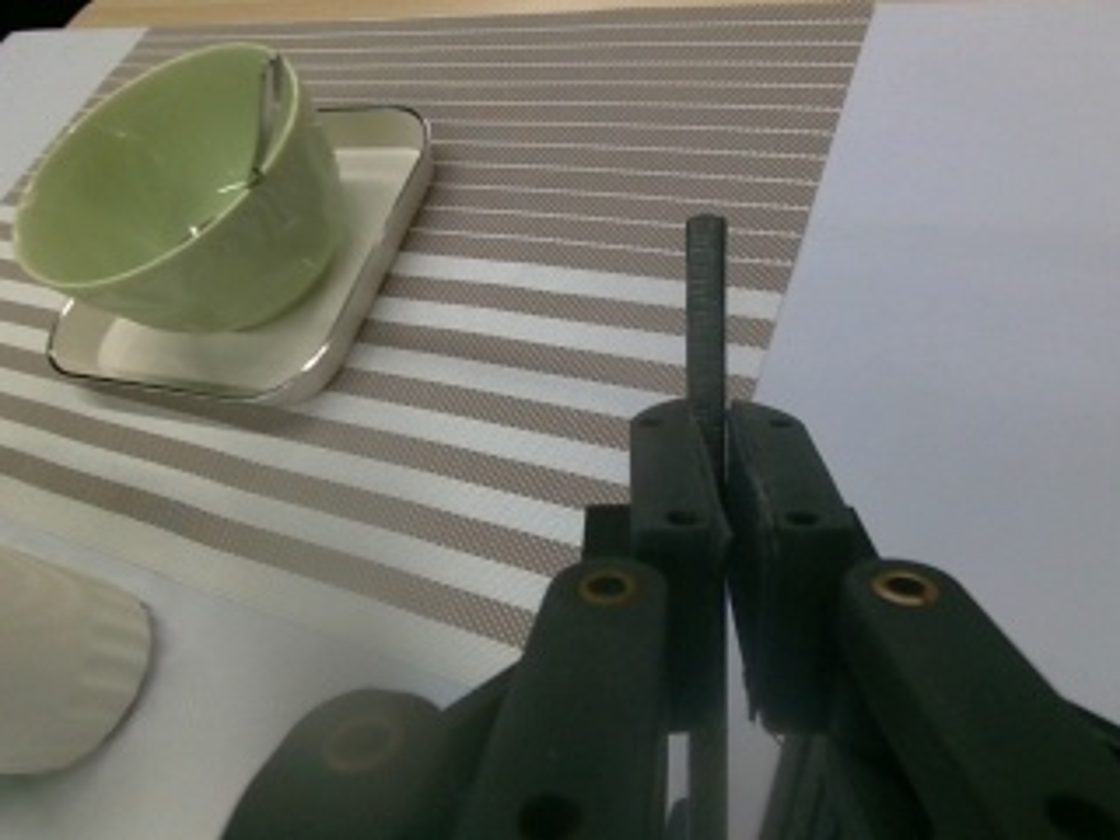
Operator: What gripper opening do I need for the green bowl (cm)?
Robot: 11.1 centimeters
Operator: Please compare the green bowl and the small metal tray and say which is nearer to the camera.
Robot: the green bowl
